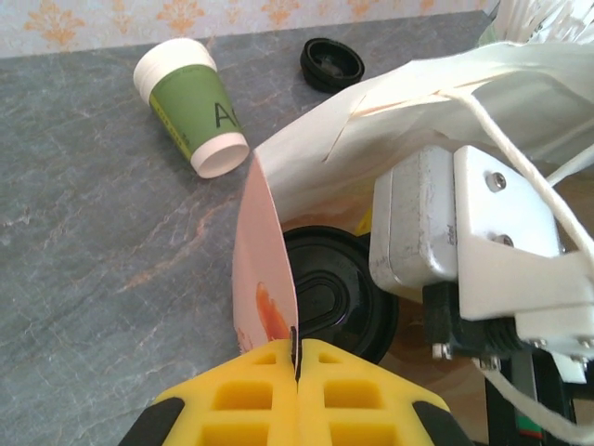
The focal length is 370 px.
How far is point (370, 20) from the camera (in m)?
0.611
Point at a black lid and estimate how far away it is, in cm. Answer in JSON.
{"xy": [332, 67], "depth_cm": 51.8}
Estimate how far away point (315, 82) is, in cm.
49.6
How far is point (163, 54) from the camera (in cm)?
36.7
